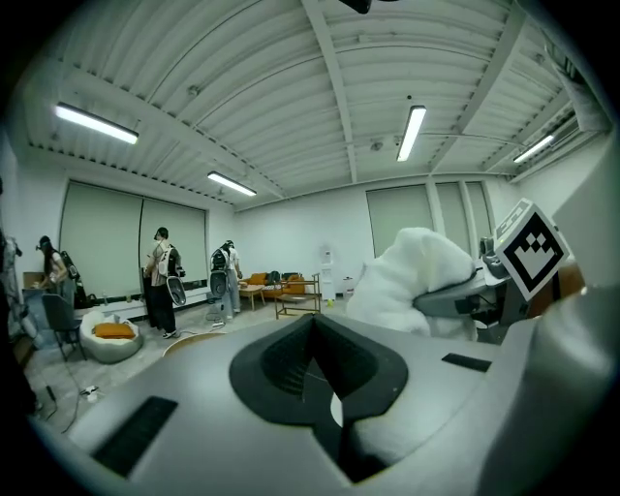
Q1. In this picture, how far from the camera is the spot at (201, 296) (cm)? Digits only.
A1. 317.6

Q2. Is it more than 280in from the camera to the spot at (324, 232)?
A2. no

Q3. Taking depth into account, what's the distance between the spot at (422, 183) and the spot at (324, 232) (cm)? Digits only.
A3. 275.5

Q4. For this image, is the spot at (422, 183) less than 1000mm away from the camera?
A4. no

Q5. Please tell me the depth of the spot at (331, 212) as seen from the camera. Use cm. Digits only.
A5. 356.3

